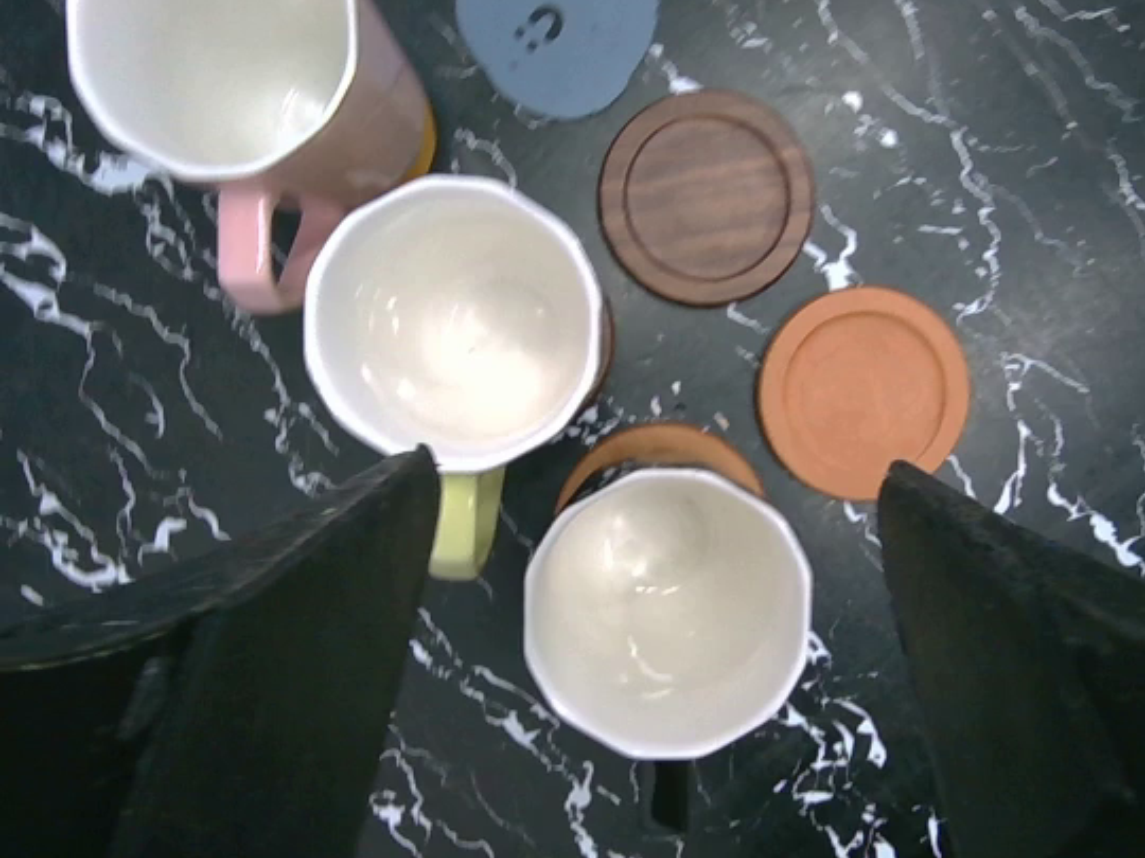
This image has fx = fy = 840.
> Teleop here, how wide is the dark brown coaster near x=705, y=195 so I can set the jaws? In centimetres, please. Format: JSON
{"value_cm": 9.0}
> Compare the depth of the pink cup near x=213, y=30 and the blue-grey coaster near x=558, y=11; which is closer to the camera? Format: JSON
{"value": "pink cup"}
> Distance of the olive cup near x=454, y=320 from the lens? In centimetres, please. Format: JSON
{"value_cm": 33.2}
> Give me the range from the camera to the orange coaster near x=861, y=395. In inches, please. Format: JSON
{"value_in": 13.7}
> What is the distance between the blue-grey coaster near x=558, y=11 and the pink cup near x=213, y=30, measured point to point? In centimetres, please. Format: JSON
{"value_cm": 13.8}
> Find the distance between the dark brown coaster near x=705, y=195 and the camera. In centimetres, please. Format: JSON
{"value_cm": 34.5}
